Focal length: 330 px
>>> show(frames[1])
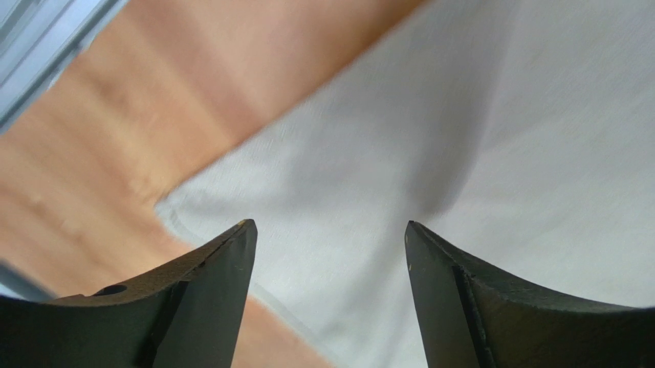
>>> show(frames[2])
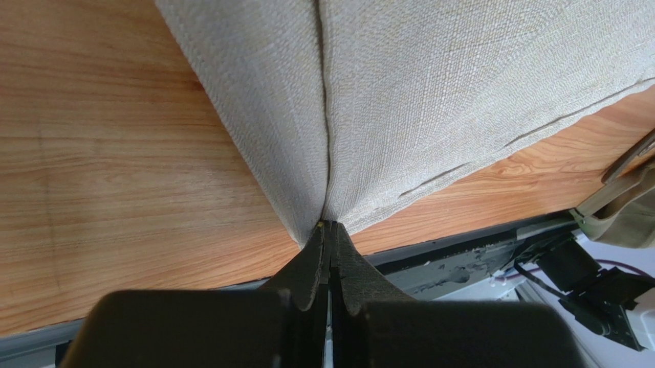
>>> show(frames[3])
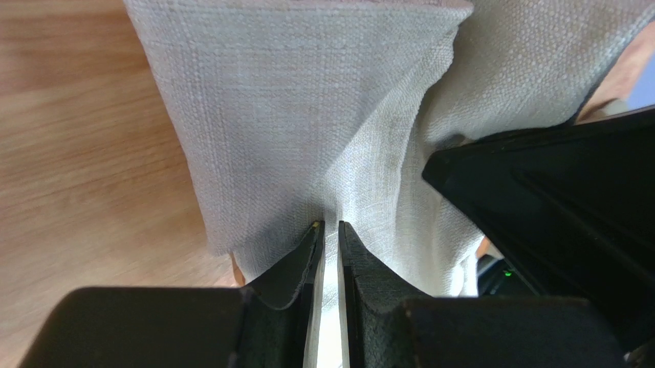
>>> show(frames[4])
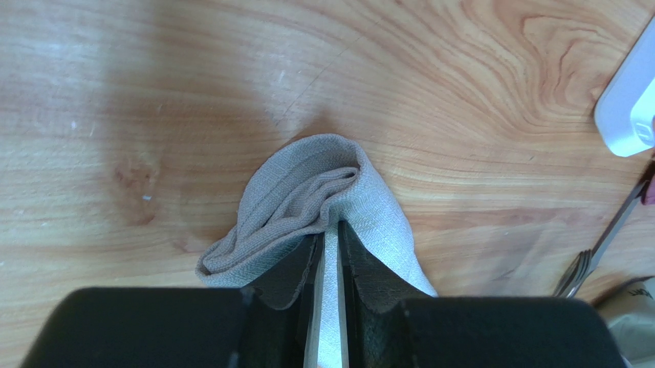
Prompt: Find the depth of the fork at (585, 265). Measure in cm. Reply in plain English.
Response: Maybe 33.8 centimetres.

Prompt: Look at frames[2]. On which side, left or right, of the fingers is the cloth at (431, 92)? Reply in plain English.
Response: Looks like right.

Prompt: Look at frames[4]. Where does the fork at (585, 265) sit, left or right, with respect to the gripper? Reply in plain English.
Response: My answer: right.

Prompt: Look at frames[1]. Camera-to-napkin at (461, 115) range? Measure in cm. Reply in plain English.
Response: I'd say 14.7 centimetres.

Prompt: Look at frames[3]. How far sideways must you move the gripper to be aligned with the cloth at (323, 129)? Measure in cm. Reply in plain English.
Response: Around 0.2 centimetres left.

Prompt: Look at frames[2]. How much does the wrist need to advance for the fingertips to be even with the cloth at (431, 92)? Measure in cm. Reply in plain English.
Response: 2.3 centimetres more.

